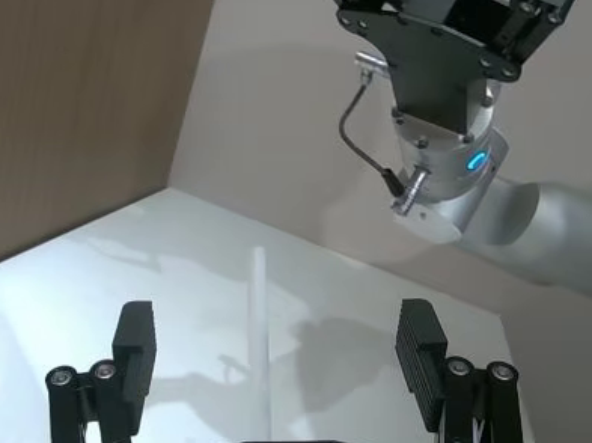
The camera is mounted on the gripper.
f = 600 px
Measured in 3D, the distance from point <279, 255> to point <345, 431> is 13.1 inches.
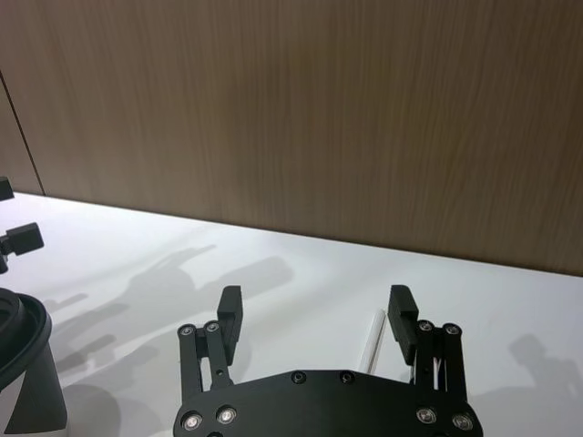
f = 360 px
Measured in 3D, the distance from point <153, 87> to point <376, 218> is 12.5 inches.
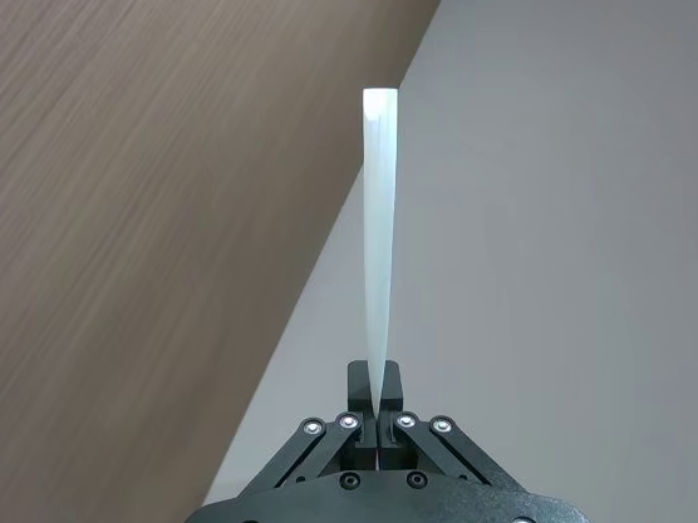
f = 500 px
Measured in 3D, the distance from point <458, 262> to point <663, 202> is 12.7 inches.
